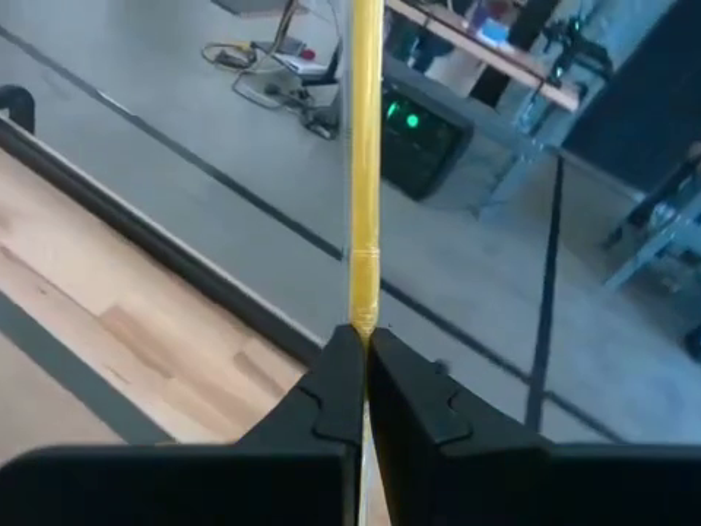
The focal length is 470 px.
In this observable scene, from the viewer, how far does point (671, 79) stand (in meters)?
3.461

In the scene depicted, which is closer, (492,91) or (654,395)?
(654,395)

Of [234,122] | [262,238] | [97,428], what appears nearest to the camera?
[97,428]

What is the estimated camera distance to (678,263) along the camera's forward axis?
350.4 centimetres

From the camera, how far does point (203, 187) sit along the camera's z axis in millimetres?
2314

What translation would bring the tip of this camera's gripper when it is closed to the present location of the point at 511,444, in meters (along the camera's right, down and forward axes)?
(0.016, 0.002, -0.051)

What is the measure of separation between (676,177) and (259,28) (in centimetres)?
361.7

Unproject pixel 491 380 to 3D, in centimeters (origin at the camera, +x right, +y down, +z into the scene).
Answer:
(58.2, 49.0, 202.3)

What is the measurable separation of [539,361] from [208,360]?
83.10 inches

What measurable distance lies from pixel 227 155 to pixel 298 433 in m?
2.726

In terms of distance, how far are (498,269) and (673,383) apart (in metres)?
1.052

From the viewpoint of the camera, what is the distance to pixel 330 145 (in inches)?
128.34

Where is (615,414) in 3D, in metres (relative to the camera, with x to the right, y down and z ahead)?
(1.170, 0.671, 2.178)

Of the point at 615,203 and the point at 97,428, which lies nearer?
the point at 97,428

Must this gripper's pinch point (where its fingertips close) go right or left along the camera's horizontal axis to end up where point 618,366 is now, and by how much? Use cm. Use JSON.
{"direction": "right", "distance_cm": 135.0}

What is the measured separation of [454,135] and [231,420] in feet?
8.795

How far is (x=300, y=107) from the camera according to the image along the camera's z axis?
342.9cm

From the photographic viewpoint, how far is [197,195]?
2251mm

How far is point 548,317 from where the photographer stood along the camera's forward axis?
2.573m

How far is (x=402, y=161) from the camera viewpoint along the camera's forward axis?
303.7 centimetres

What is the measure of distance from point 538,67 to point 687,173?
1468 millimetres

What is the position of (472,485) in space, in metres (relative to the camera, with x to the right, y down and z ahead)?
(0.013, 0.023, 0.051)

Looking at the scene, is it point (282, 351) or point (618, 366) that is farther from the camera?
point (618, 366)

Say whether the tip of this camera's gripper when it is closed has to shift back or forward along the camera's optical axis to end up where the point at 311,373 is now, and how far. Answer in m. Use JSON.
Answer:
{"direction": "back", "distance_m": 0.029}

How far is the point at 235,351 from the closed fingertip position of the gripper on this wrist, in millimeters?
366

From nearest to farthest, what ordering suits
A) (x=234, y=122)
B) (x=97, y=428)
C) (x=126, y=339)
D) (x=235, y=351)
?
(x=97, y=428) < (x=126, y=339) < (x=235, y=351) < (x=234, y=122)

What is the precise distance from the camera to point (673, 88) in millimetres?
3479
